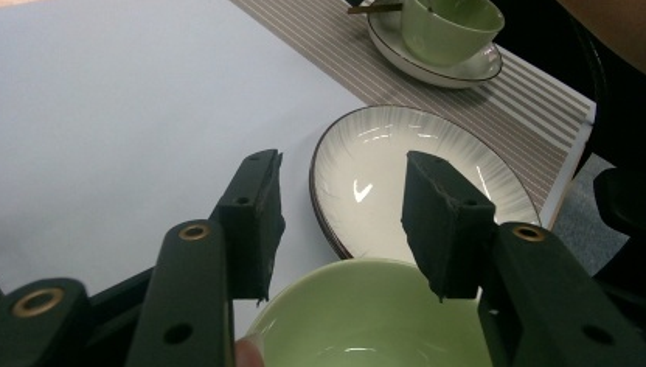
estimated 3D distance, the white ribbed plate located at 396,173 to the bowl located at 373,327 - 156 mm
distance camera to the bowl located at 373,327 - 162 mm
point 483,210 camera range - 75 mm
point 170,36 camera distance - 346 mm
range to point 548,86 - 474 mm
distance from camera to the white ribbed plate located at 396,173 - 292 mm
